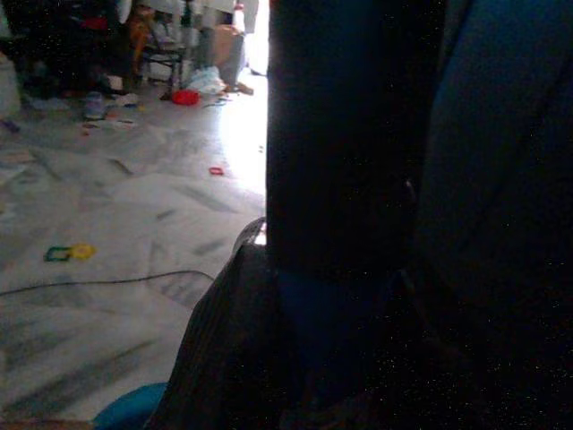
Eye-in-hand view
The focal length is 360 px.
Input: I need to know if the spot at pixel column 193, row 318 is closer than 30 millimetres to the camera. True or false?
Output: False.
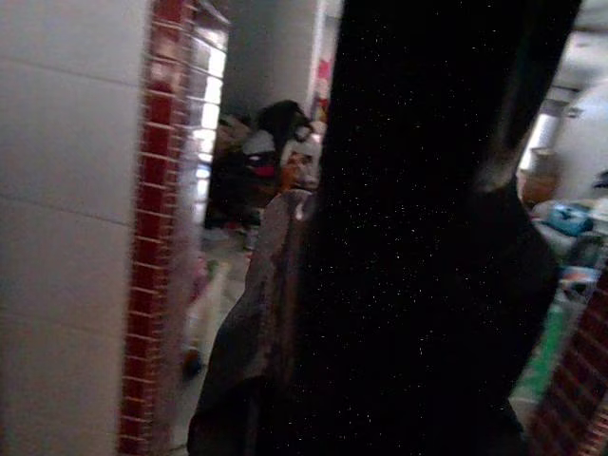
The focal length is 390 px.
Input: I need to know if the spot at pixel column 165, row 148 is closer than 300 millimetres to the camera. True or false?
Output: False.
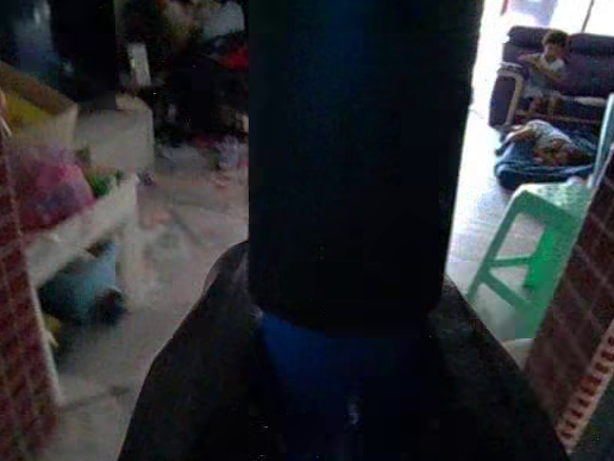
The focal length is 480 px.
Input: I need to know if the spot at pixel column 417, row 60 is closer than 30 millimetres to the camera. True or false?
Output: False.
